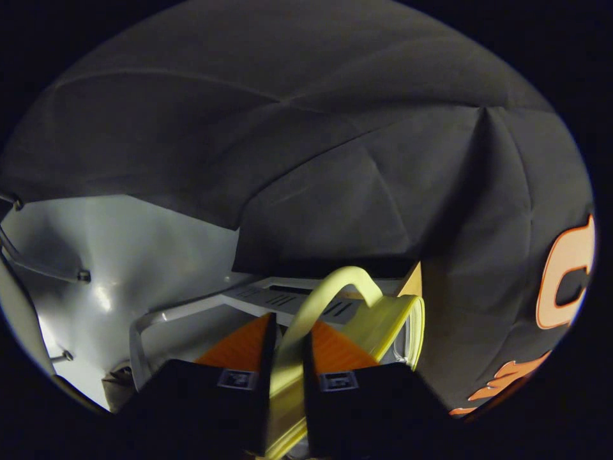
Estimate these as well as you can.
So how far away from us is the spot at x=401, y=140 in this picture?
1: 0.195 m 2: 0.556 m 3: 0.392 m 4: 0.276 m
3
The spot at x=244, y=91 or the spot at x=459, y=291: which one is farther away from the camera?
1: the spot at x=244, y=91 2: the spot at x=459, y=291
2
Tell me how far into the scene the dark cloth wall at pixel x=264, y=140 sits, measured from the camera.
1: 0.401 m 2: 0.266 m
1
